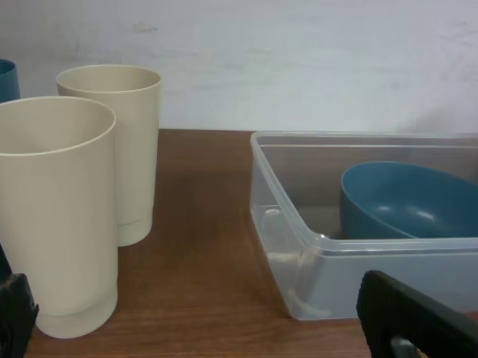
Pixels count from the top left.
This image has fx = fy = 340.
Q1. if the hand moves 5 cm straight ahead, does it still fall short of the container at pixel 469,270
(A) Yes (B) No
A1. A

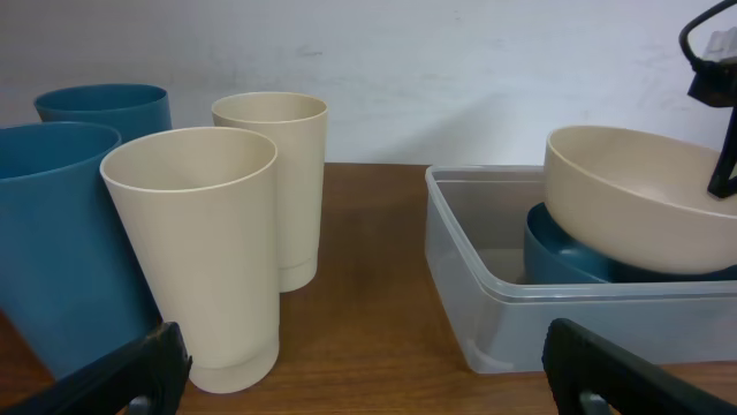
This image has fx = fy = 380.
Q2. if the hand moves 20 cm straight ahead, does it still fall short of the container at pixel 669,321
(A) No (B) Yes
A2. A

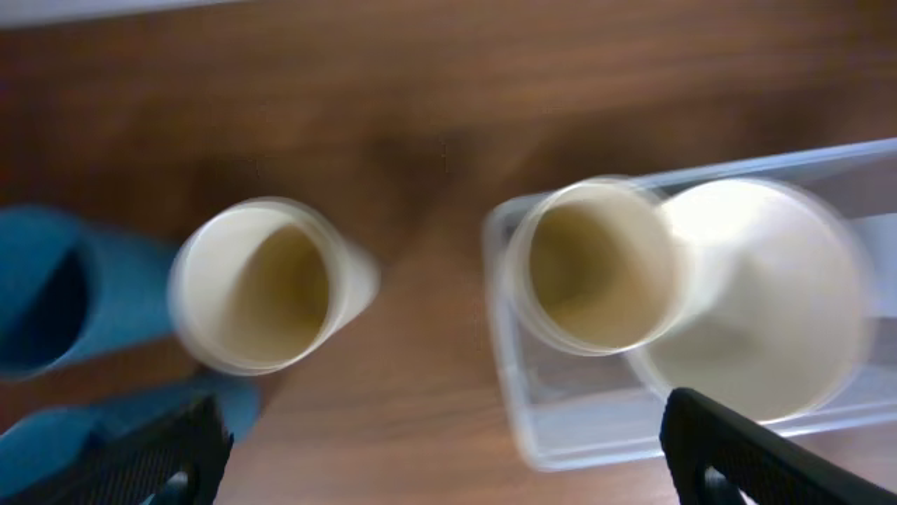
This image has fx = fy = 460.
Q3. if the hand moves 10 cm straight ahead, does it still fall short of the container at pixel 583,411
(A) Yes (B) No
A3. A

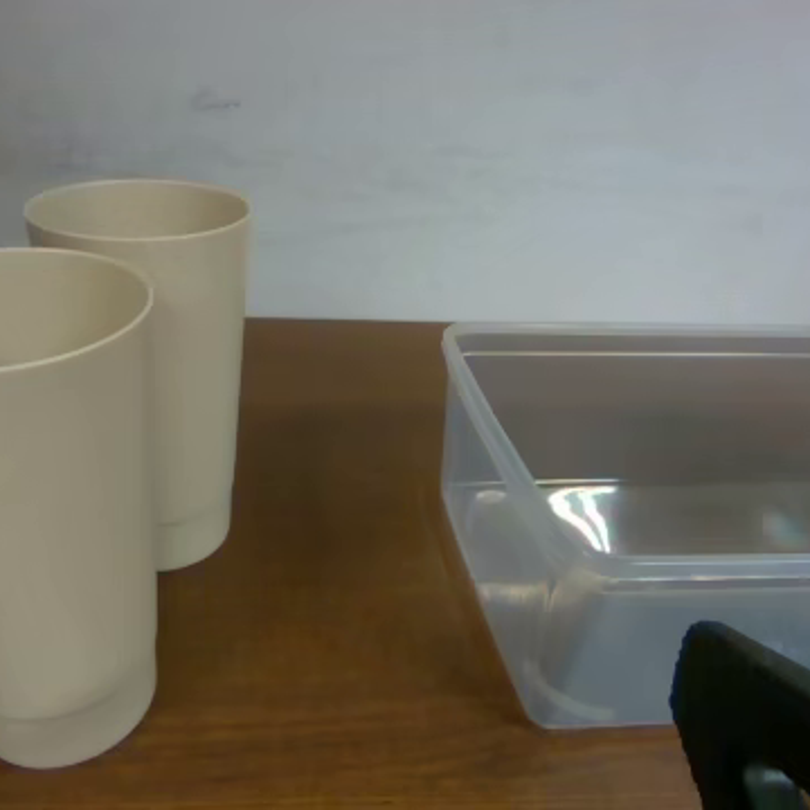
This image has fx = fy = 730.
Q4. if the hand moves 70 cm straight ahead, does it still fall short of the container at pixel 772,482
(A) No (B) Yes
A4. A

